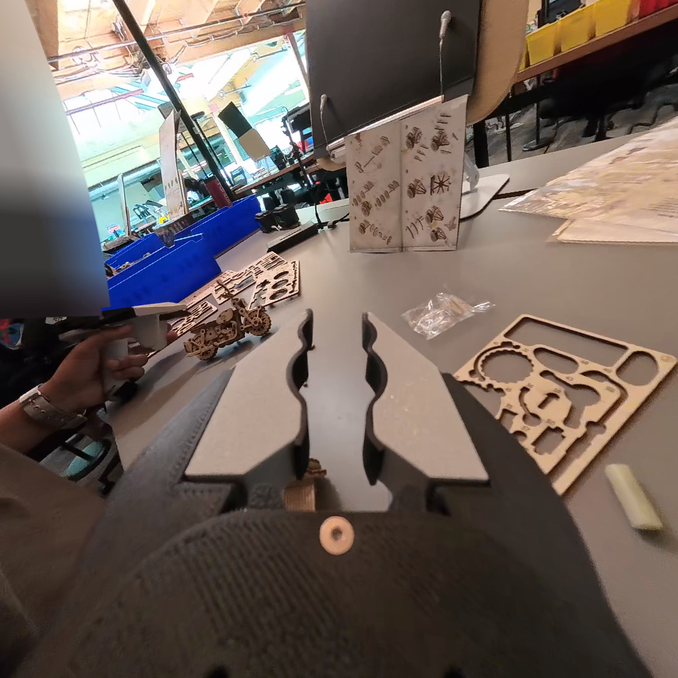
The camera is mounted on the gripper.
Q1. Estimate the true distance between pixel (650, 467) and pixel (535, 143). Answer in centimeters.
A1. Approx. 365 cm.

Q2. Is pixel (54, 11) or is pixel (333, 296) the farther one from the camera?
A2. Pixel (54, 11).

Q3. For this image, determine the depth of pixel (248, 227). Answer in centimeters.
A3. Approx. 104 cm.

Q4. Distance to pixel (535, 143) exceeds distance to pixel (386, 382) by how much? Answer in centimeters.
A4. Approx. 263 cm.

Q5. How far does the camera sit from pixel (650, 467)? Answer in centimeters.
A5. Approx. 14 cm.

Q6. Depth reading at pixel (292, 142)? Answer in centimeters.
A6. Approx. 214 cm.

